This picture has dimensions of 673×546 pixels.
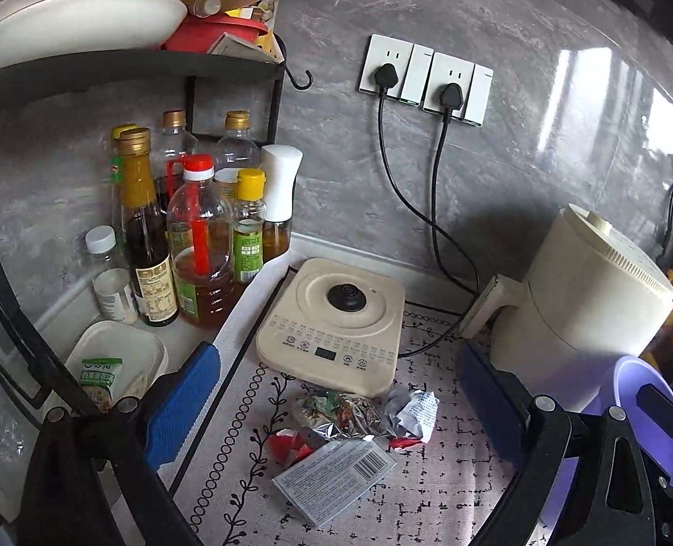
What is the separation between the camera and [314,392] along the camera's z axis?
323mm

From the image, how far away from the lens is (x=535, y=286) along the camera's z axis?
32.3 centimetres

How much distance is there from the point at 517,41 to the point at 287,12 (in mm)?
331

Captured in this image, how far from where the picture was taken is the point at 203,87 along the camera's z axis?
0.37 m

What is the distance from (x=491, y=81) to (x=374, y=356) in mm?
402

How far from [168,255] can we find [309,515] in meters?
0.32

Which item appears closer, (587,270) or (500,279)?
(587,270)

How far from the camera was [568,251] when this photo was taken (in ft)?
0.87

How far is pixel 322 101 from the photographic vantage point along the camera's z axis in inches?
14.58

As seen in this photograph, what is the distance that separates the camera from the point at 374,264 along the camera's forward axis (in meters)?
0.49

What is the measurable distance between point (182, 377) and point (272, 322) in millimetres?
283

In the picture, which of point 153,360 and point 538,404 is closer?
point 538,404

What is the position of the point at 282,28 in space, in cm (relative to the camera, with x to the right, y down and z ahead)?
(-7.8, -35.1, 31.2)

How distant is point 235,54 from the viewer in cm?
21.2

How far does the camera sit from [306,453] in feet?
0.80

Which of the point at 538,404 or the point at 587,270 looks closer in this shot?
the point at 538,404

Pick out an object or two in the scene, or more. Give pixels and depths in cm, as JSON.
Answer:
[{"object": "flat barcode packet", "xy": [333, 479], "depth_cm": 22.3}, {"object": "foil wrapper", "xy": [341, 417], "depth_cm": 27.1}, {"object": "patterned mat", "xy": [432, 482], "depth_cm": 24.7}]

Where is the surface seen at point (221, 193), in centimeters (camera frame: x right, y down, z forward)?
(-12.6, -8.6, 29.9)
